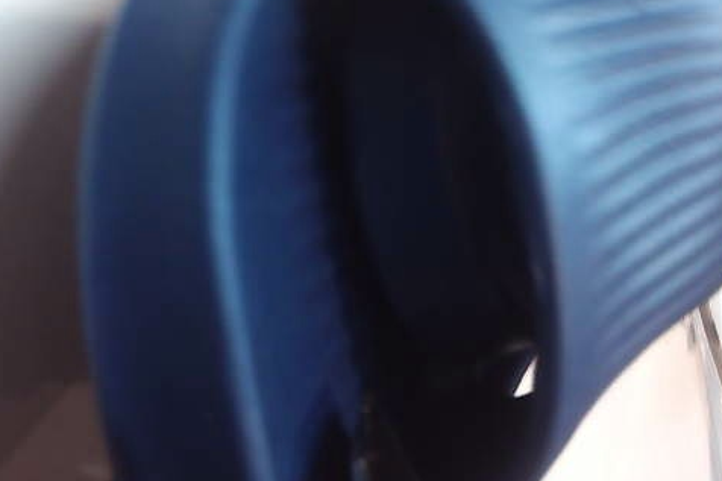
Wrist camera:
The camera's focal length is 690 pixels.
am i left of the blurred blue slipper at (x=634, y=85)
yep
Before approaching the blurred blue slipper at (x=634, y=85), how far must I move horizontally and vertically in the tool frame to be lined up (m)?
Move 0.052 meters right and 0.038 meters up.
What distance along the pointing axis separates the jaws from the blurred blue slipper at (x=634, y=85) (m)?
0.029 meters ahead.
